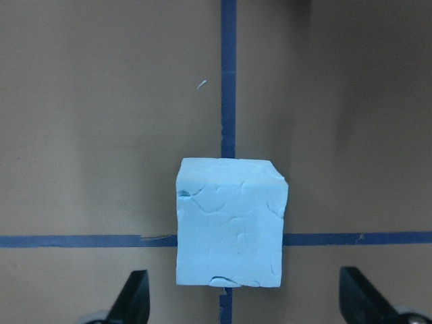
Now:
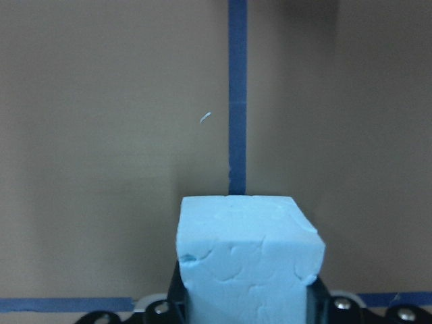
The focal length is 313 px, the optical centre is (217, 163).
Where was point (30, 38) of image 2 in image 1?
[57, 16]
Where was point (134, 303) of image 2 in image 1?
[142, 240]
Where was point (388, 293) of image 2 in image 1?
[352, 234]
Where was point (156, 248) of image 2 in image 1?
[161, 194]
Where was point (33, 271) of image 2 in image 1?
[58, 212]
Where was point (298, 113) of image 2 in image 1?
[278, 82]
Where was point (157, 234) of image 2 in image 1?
[161, 182]
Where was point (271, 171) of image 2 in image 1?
[256, 131]
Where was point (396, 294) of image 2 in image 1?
[360, 234]
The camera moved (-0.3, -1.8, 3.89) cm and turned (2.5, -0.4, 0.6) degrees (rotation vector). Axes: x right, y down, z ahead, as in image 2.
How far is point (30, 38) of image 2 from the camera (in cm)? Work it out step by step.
In image 1: (57, 16)
Lens distortion: small
Without the rotation = (57, 16) rotated by (-2.5, 0.4, -0.6) degrees = (61, 34)
Parallax in x = 61 − 30 = 31 px
Pixels from centre = 61 − 217 = -156 px
Depth = (focal length × move right − pixels from centre × move ahead) / parallax = (313 × (-0.3) − (-156) × 3.89) / 31 = (-93.9 − (-606.84)) / 31 = 512.94 / 31 = 16.5 cm
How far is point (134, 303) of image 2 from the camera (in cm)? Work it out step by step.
In image 1: (142, 240)
Lens distortion: small
Without the rotation = (142, 240) rotated by (-2.5, 0.4, -0.6) degrees = (144, 255)
Parallax in y = 255 − 303 = -48 px
Pixels from centre = 255 − 163 = 92 px
Depth = (focal length × move down − pixels from centre × move ahead) / parallax = (313 × (-1.8) − 92 × 3.89) / (-48) = (-563.4 − 357.88) / (-48) = -921.28 / (-48) = 19.2 cm
